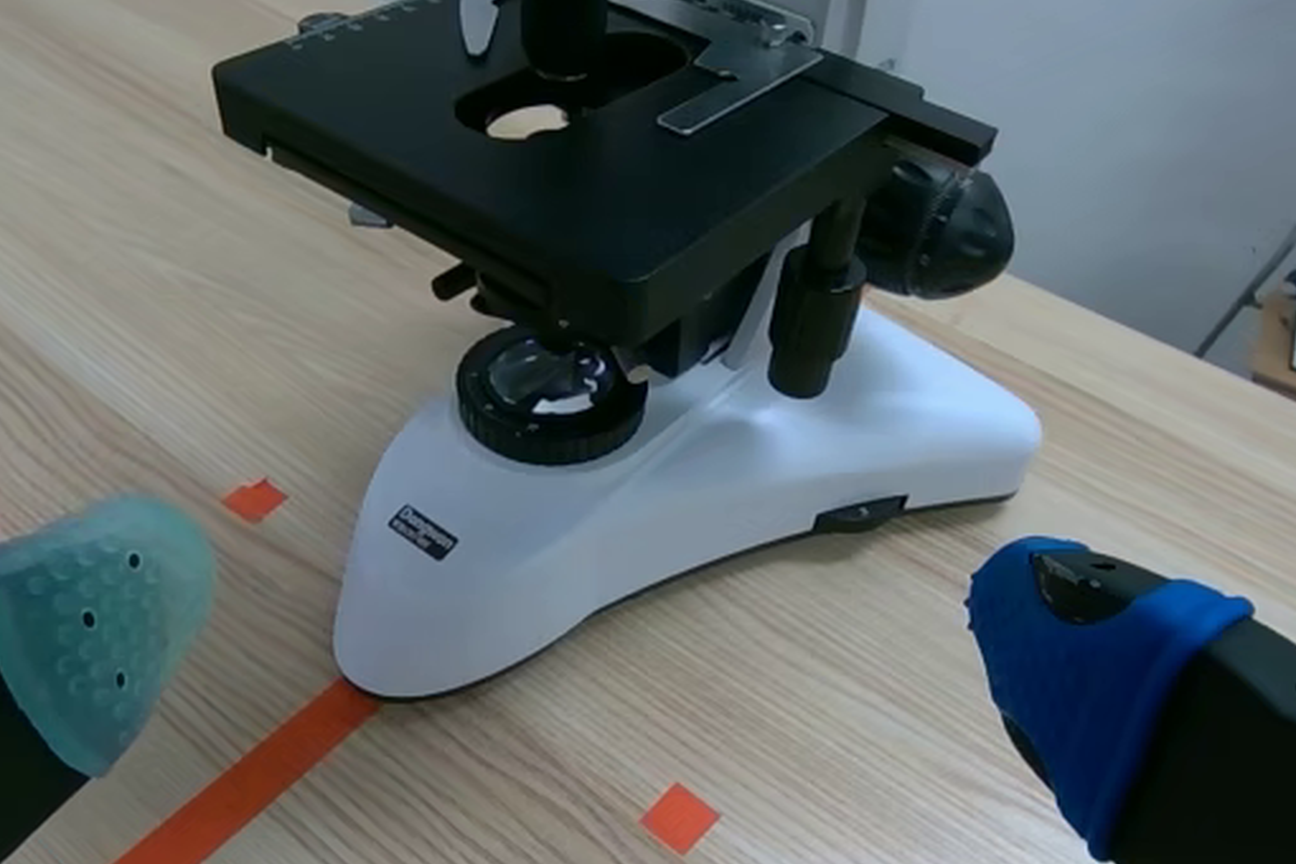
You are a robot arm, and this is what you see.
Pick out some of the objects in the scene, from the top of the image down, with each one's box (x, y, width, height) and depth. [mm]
1. orange tape square: [224, 478, 63, 45]; 401 mm
2. orange tape square: [640, 783, 82, 71]; 330 mm

